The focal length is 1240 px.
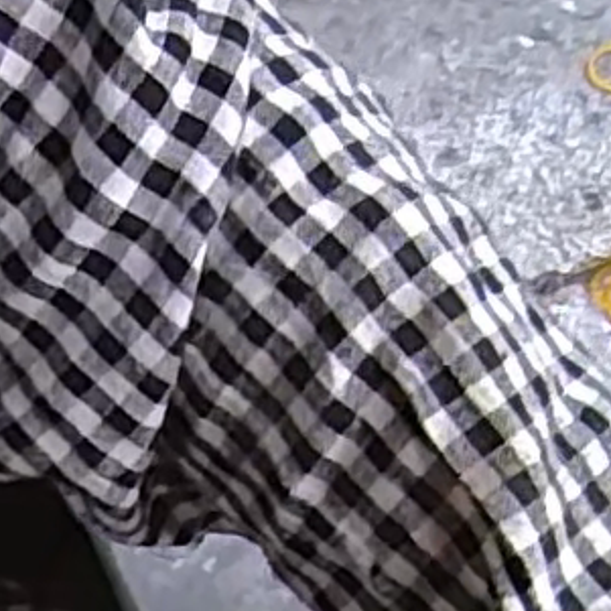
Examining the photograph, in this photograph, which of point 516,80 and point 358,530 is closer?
point 358,530

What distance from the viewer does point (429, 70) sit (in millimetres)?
494

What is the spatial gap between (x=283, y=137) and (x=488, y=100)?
270 mm

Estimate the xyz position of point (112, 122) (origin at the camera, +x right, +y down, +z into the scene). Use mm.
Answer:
(-33, -31, 215)

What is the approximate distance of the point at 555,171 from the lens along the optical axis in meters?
0.463

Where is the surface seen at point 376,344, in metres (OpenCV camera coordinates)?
(0.013, 0.007, 0.222)

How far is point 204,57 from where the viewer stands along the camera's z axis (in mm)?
224

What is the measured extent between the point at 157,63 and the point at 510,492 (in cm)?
9.5

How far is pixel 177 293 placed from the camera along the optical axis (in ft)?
0.731

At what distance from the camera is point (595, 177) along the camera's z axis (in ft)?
1.512

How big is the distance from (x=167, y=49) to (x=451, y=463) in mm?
87

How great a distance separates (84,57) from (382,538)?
0.100 metres

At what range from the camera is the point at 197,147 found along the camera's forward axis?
221 millimetres

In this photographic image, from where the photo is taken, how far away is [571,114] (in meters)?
0.478

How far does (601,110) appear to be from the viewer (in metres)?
0.479

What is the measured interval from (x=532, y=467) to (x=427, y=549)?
0.025 meters

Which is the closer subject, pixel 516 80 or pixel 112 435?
pixel 112 435

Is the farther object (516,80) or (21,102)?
(516,80)

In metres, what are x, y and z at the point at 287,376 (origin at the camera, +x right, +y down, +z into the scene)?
(-0.003, 0.013, 0.226)

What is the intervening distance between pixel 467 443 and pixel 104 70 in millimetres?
89

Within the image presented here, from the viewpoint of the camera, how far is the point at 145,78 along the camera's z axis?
214 mm
